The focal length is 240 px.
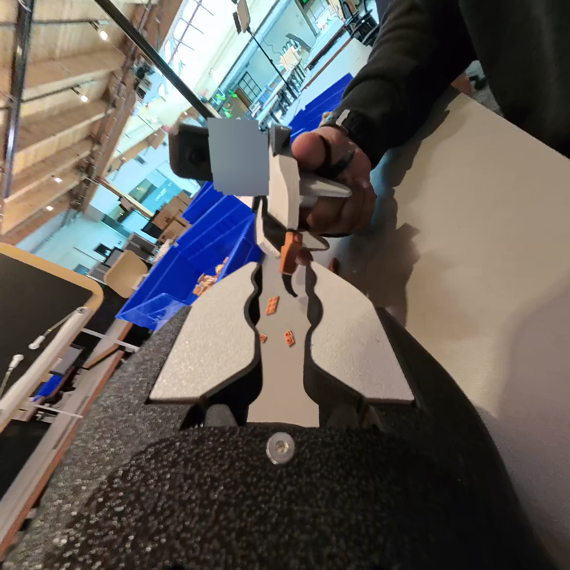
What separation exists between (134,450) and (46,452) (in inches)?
77.63

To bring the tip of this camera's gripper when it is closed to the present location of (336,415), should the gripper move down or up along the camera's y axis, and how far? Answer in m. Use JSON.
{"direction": "down", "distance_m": 0.042}

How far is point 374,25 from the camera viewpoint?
2.822 meters

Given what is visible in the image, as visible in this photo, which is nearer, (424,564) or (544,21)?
(424,564)

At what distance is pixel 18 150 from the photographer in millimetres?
3602

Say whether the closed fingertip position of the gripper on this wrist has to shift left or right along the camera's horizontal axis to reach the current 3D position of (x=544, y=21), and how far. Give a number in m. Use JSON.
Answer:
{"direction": "right", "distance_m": 0.155}

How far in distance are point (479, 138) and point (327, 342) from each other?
0.866 feet

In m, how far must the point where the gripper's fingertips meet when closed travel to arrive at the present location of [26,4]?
4.345

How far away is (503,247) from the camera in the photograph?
15.1 centimetres

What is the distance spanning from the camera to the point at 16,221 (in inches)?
187.54

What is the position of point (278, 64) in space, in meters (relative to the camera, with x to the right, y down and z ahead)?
(-0.134, -4.406, 4.780)

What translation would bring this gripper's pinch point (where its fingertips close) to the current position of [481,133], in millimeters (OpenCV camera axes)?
(182, -129, 78)

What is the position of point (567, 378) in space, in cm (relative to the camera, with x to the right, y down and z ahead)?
(12.1, 4.0, 10.3)

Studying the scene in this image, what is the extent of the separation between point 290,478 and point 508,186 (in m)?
0.231

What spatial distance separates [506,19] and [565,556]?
29.8 cm

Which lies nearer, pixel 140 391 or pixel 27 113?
pixel 140 391

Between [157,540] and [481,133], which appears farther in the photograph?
[481,133]

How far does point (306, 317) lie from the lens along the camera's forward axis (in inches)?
9.68

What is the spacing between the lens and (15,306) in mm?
447

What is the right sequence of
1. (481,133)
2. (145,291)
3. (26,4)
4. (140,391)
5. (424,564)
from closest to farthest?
(424,564), (140,391), (481,133), (145,291), (26,4)

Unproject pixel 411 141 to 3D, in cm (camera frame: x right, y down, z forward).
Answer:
(15.9, -18.0, 30.0)

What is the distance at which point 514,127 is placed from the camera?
0.199 m

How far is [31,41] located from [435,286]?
5288 millimetres

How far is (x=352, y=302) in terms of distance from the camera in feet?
0.314

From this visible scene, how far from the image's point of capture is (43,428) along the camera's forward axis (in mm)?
1847

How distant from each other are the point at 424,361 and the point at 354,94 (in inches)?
12.27

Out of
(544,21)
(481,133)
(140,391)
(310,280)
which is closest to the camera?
(140,391)
